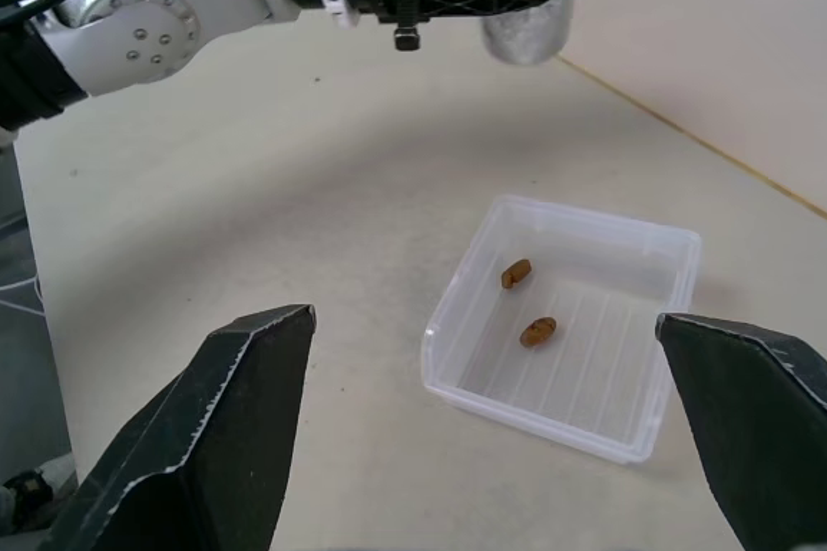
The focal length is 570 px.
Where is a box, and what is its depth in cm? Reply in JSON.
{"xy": [548, 422], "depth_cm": 24.8}
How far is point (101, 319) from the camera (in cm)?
33.0
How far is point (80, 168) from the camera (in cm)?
41.7
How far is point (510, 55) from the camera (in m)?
0.302
